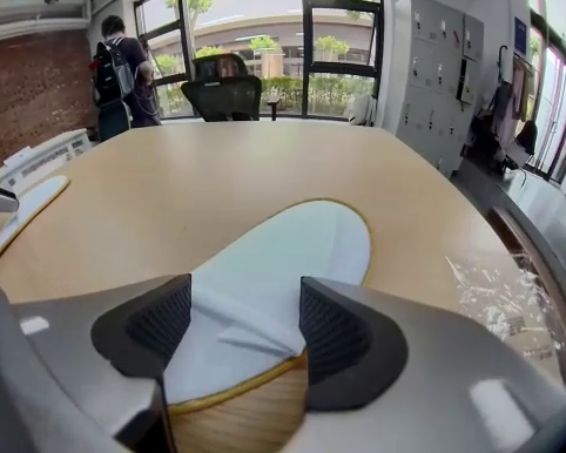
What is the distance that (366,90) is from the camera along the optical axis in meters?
1.792

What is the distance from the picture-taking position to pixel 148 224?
0.158 metres

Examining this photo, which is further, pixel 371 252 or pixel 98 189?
pixel 98 189

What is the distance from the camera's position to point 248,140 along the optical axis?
1.149 ft

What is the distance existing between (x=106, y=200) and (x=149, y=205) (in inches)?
3.61

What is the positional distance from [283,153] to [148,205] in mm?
239

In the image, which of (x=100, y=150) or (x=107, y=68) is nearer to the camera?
(x=100, y=150)

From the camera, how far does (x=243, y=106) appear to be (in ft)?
2.967

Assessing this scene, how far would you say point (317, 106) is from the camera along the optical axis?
2008 millimetres

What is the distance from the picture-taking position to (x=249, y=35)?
1.400 meters

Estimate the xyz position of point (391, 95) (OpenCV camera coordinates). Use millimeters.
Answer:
(1213, -1278, 1435)

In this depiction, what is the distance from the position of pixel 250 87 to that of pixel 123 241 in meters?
1.004

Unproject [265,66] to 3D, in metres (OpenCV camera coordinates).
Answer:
(-0.134, -2.047, 1.695)

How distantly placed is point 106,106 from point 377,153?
1458 millimetres

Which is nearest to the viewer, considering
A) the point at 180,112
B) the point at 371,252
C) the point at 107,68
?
the point at 371,252

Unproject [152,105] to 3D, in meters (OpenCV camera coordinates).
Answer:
(-0.891, -0.820, 0.814)

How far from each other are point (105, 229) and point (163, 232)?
0.084m

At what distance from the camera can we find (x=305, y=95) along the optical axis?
1857mm

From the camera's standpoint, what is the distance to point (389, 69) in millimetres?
1349

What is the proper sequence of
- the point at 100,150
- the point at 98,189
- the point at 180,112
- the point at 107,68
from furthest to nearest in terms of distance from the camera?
the point at 180,112
the point at 107,68
the point at 100,150
the point at 98,189

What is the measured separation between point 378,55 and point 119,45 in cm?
257.8

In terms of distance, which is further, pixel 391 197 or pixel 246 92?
pixel 246 92

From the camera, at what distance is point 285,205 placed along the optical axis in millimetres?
195
